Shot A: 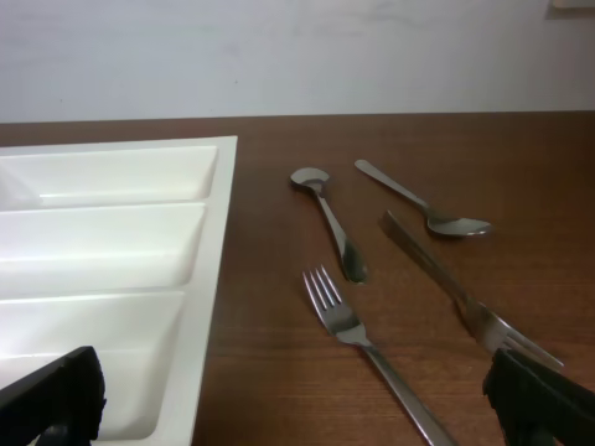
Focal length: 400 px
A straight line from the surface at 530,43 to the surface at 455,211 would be 309 mm long.
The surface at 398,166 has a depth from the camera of 475 mm.
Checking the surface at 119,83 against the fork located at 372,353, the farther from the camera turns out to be the surface at 119,83.
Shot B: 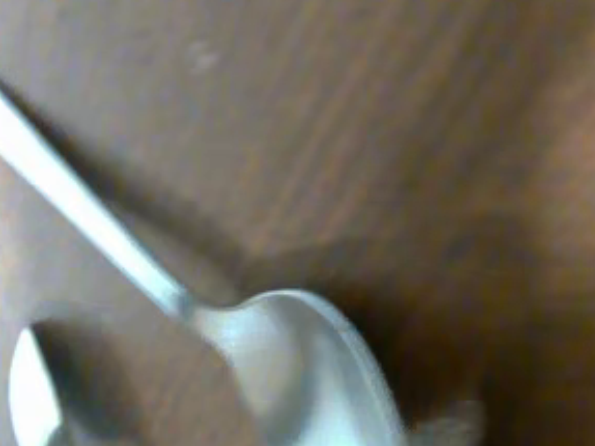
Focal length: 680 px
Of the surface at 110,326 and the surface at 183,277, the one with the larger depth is the surface at 110,326.
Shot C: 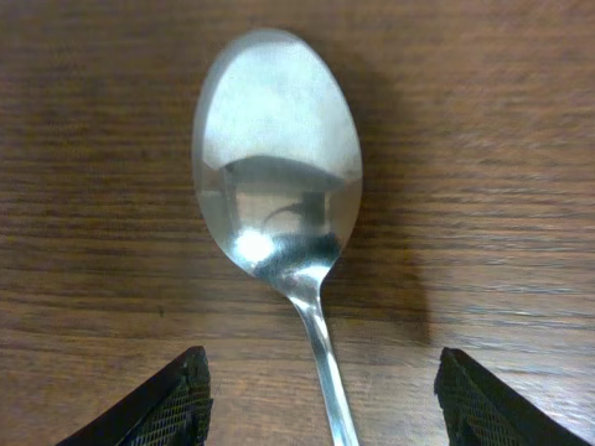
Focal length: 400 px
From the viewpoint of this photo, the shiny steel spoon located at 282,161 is 93 mm away.
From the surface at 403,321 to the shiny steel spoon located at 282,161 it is 53 mm.
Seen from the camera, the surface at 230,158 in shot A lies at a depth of 394 mm.
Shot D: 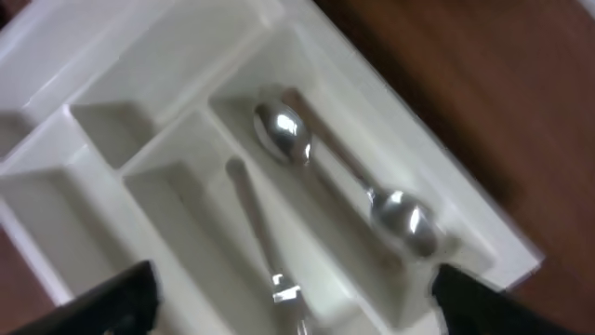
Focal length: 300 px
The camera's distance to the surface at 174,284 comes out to 297 mm.
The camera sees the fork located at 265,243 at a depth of 290 mm.
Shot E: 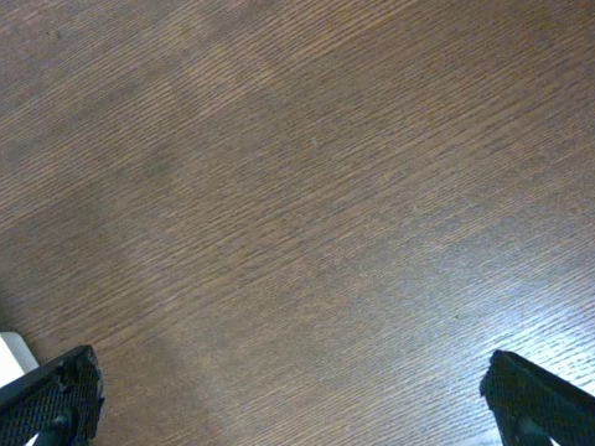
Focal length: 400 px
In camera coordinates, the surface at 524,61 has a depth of 244 mm.
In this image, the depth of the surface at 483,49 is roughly 244 mm.
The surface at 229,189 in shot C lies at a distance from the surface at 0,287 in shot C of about 84 mm.
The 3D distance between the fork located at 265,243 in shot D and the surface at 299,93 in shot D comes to 147 mm.
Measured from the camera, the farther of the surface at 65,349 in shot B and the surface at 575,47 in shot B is the surface at 65,349 in shot B.
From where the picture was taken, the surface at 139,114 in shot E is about 248 mm away.
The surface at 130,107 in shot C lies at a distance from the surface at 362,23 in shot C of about 67 mm.
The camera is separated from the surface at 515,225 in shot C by 98 mm.
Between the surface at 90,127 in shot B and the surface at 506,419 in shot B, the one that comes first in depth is the surface at 506,419 in shot B.
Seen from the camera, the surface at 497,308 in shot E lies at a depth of 246 mm.
